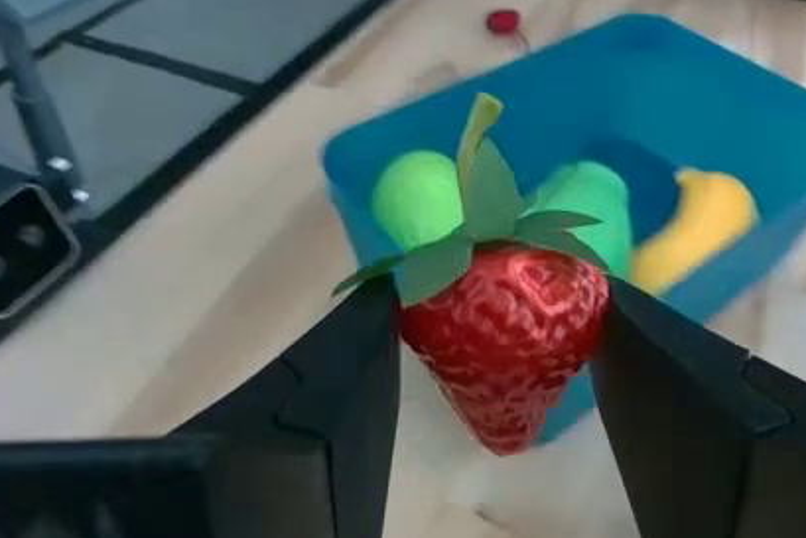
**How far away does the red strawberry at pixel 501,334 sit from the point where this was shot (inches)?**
3.6

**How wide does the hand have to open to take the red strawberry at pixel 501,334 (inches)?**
1.2

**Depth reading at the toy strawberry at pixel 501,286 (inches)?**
3.7

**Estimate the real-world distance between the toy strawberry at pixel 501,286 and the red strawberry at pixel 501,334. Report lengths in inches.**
0.3

